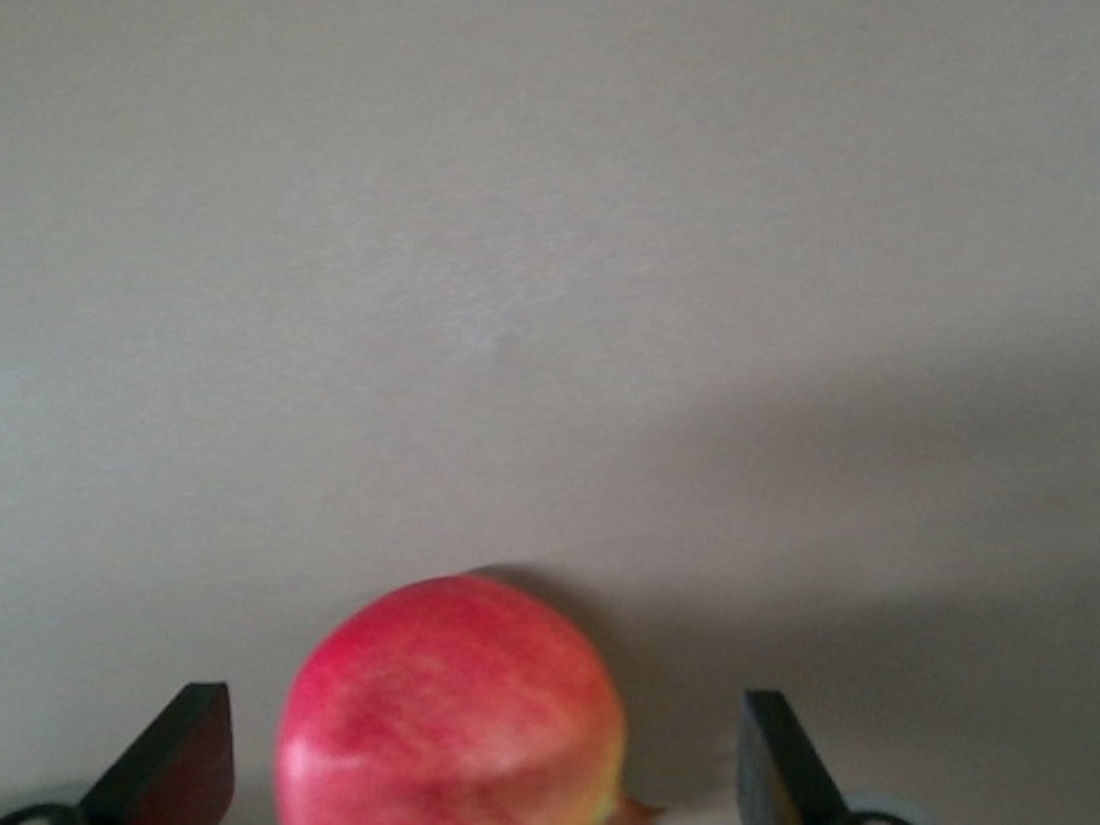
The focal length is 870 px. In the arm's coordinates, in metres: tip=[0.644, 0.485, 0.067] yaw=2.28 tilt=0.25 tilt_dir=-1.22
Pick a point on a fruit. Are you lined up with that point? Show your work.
Fruit: at (457, 752)
Going straight down, the gripper lands at: (515, 679)
Offset right in the image ≈ -0.009 m
Offset up in the image ≈ -0.012 m
Image right, in the arm's axes = (cos(yaw), sin(yaw)) = (cos(2.28), sin(2.28)) = (-0.651, 0.759)
Image up, in the arm's axes = (-sin(yaw), cos(yaw)) = (-0.759, -0.651)
Move = offset right × image right + offset up × image up = -0.009 × (-0.651, 0.759) + (-0.012) × (-0.759, -0.651) = (0.015, 0.001) m
Goal = tip + move = (0.644, 0.485) + (0.015, 0.001) = (0.659, 0.486) m
Length of the move = √(0.015² + 0.001²) = 0.015 m
Lined up (within 0.02 m)? 0.015 < 0.02, so yes
